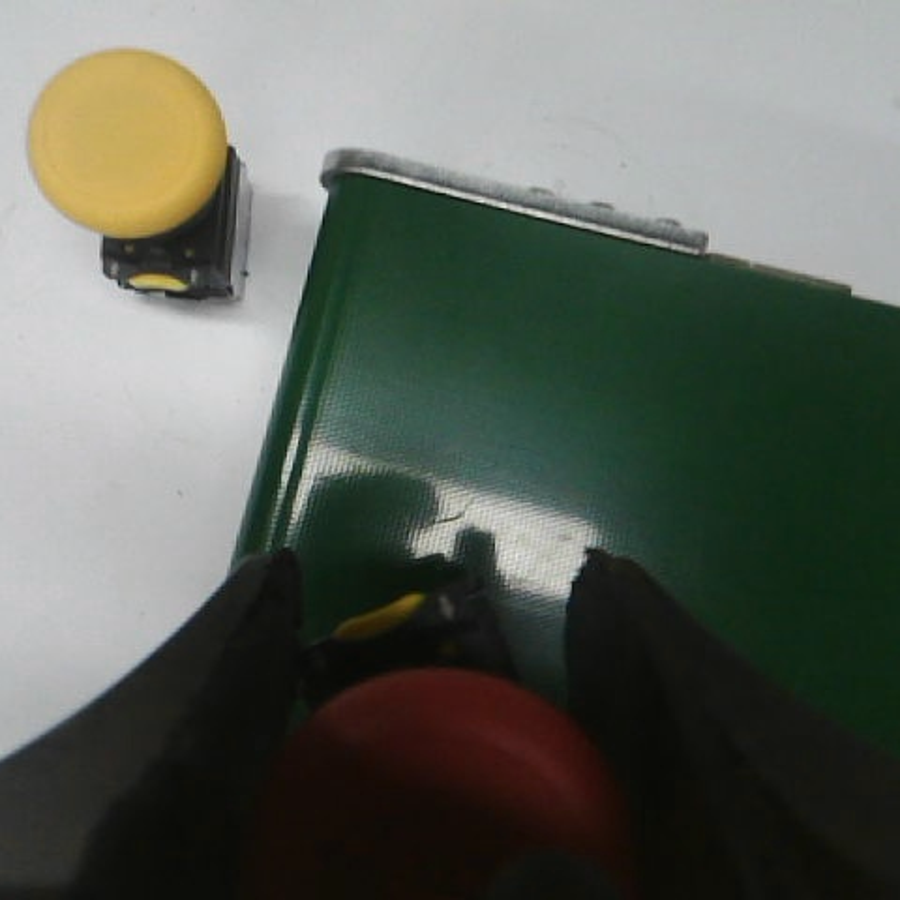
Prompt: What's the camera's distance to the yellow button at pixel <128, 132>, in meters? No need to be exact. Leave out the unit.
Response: 0.18

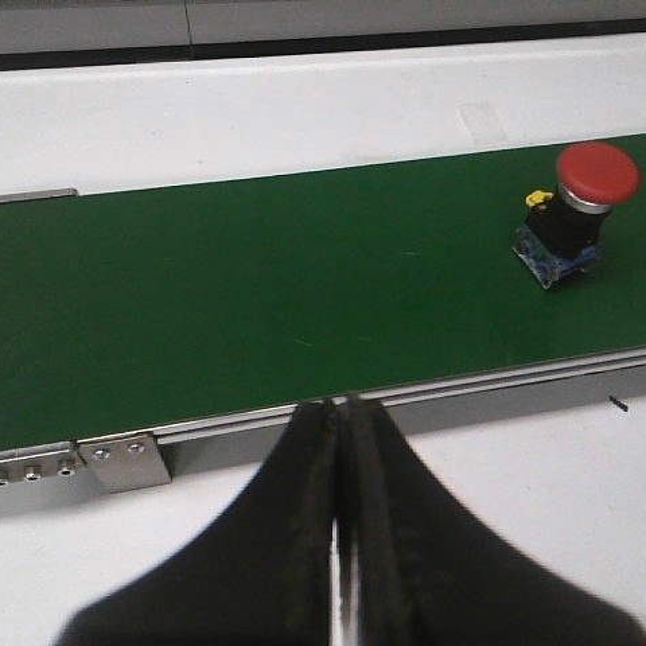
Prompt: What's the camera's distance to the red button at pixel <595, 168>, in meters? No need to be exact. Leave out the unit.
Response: 0.31

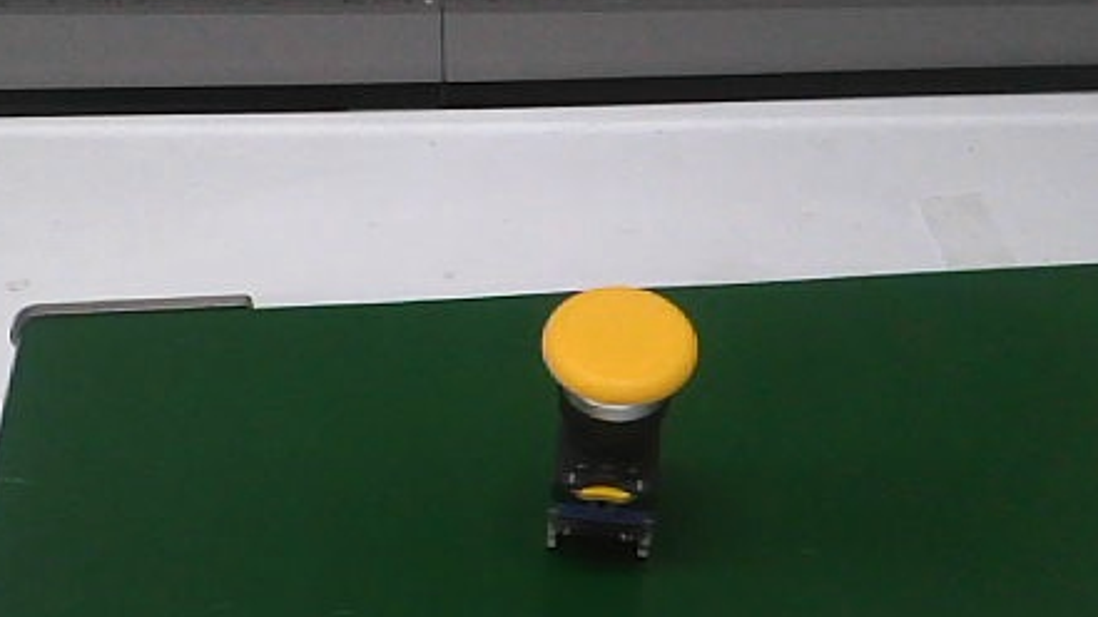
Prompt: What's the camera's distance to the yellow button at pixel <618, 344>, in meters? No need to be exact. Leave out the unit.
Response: 0.29

